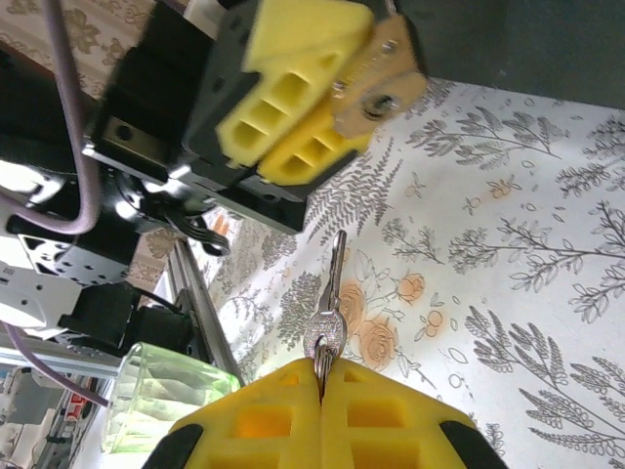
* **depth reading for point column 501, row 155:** 19.8 centimeters
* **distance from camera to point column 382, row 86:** 10.2 centimeters
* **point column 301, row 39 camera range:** 11.4 centimeters
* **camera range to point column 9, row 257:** 25.1 centimeters
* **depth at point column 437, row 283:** 20.2 centimeters
